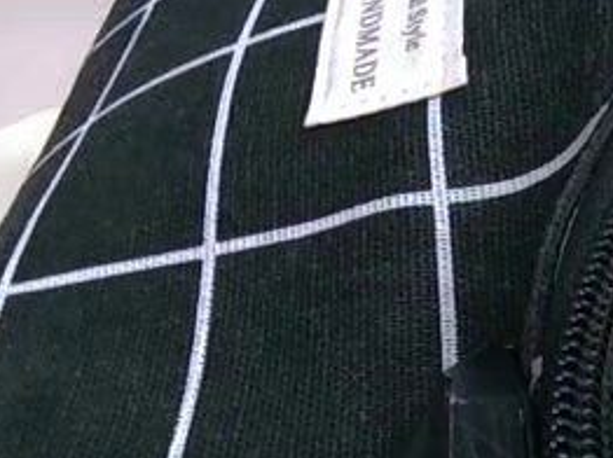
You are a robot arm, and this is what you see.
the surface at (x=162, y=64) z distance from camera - 0.179m
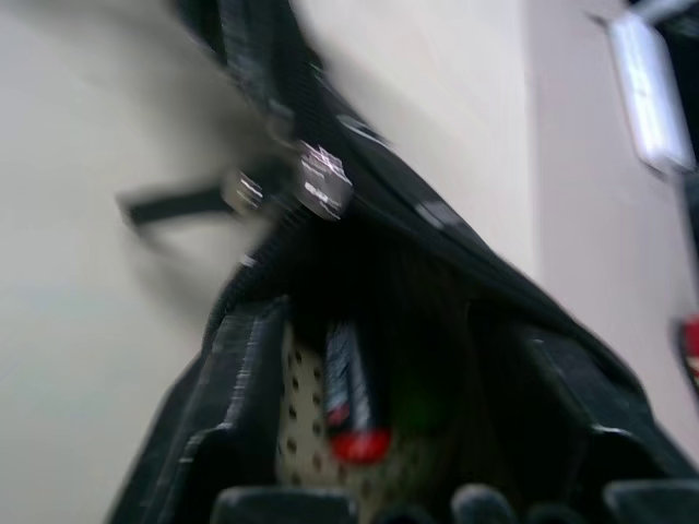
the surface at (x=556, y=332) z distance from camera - 0.069m
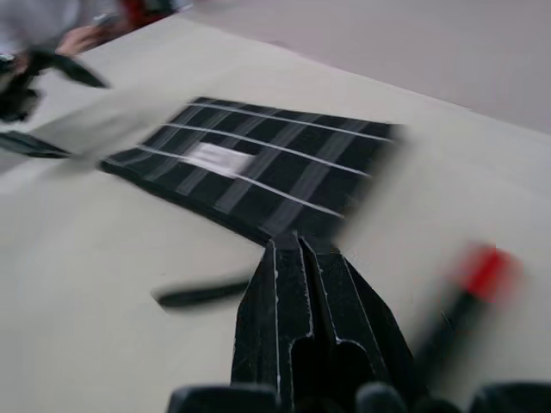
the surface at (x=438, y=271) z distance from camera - 0.174m
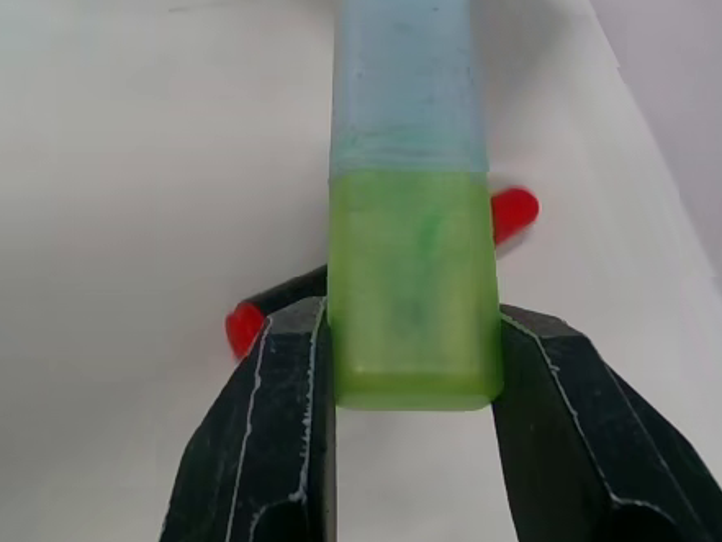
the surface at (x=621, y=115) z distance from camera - 0.341m
